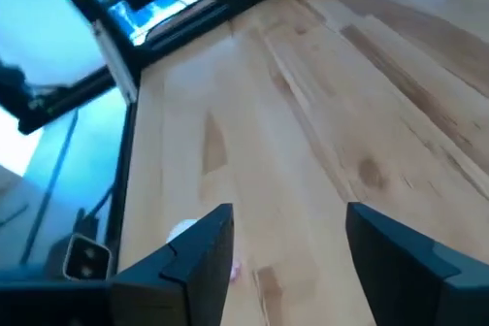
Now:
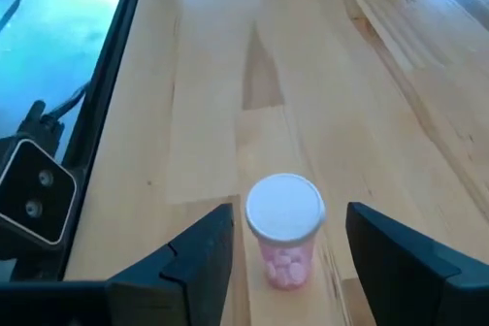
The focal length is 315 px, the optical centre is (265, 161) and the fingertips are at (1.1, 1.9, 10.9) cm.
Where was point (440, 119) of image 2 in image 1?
[325, 141]
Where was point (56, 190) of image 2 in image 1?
[98, 258]
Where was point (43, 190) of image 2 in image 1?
[89, 260]
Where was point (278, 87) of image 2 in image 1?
[224, 151]
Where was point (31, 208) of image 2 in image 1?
[85, 272]
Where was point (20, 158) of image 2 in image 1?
[75, 246]
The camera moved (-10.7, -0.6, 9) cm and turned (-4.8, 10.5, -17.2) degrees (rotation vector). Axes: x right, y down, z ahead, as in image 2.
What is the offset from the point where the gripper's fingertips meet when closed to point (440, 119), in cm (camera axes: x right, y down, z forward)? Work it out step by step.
In image 1: (325, 141)
Lens distortion: small
Corrected for the turn = (325, 141) rotated by (4.8, -10.5, 17.2) degrees = (275, 125)
Shift in x = 275 - 440 = -165 px
Pixels from centre = 275 - 265 = 10 px
Depth = (focal length * move right - pixels from centre * move ahead) / shift = (315 * (-10.7) - 10 * 9) / (-165) = (-3370.5 - 90) / (-165) = -3460.5 / (-165) = 21.0 cm
Right of the camera = (x - centre x) * depth / focal length = (440 - 265) * 21.0 / 315 = 11.7 cm
Down from the camera = (y - centre y) * depth / focal length = (119 - 161) * 21.0 / 315 = -2.8 cm
Offset = (right, down, depth) - fingertips = (11.7, -2.8, 21.0) - (1.1, 1.9, 10.9) = (10.6, -4.7, 10.1) cm
Would closing now pinch that exact spot? no
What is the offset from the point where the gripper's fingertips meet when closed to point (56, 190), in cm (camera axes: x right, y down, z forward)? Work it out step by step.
In image 1: (98, 258)
Lens distortion: small
Corrected for the turn = (98, 258) rotated by (4.8, -10.5, 17.2) degrees = (-2, 172)
Shift in x = -2 - 56 = -58 px
Pixels from centre = -2 - 265 = -267 px
Depth = (focal length * move right - pixels from centre * move ahead) / shift = (315 * (-10.7) - (-267) * 9) / (-58) = (-3370.5 - (-2403)) / (-58) = -967.5 / (-58) = 16.7 cm
Right of the camera = (x - centre x) * depth / focal length = (56 - 265) * 16.7 / 315 = -11.1 cm
Down from the camera = (y - centre y) * depth / focal length = (190 - 161) * 16.7 / 315 = 1.5 cm
Offset = (right, down, depth) - fingertips = (-11.1, 1.5, 16.7) - (1.1, 1.9, 10.9) = (-12.2, -0.4, 5.8) cm
Would closing now pinch that exact spot? no
